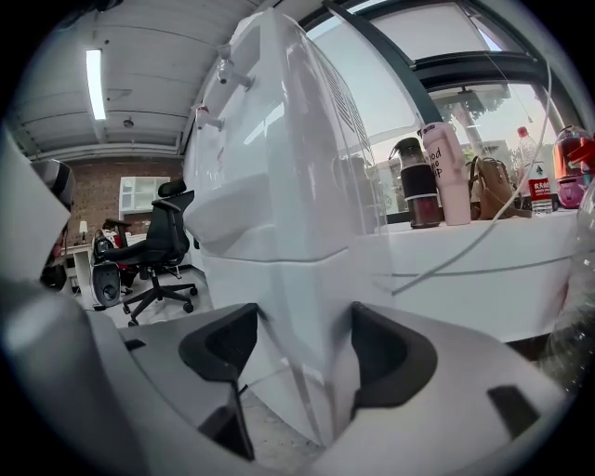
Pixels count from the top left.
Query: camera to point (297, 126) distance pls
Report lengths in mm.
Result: 71 millimeters
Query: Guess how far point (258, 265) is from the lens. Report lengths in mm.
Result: 108 millimeters
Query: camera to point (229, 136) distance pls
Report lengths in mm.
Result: 180 millimeters
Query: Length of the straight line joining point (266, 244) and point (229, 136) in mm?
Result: 205 millimeters
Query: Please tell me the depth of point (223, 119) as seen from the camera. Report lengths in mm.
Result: 202 millimeters
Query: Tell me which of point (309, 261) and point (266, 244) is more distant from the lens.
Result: Point (266, 244)
